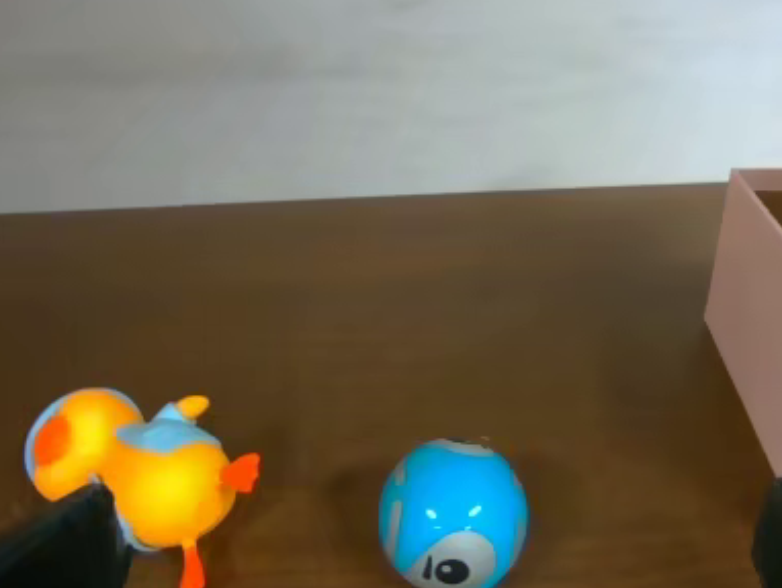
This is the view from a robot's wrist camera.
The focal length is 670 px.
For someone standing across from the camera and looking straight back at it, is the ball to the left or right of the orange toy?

Left.

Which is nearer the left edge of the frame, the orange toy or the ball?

The orange toy.

